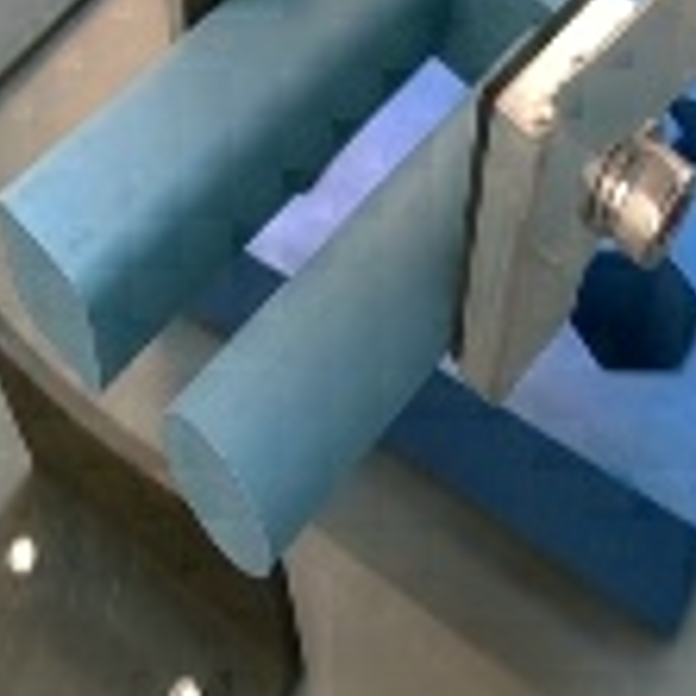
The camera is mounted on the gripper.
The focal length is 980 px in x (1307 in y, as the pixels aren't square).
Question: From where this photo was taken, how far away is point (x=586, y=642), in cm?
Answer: Depth: 31.2 centimeters.

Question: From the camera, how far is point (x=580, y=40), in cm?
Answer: Around 10.7 centimeters.

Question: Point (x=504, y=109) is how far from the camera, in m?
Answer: Estimated at 0.105 meters.

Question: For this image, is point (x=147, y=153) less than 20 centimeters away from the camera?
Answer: Yes.

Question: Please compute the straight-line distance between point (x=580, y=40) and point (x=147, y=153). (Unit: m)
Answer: 0.059 meters

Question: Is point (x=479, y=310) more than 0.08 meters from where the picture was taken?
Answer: Yes.

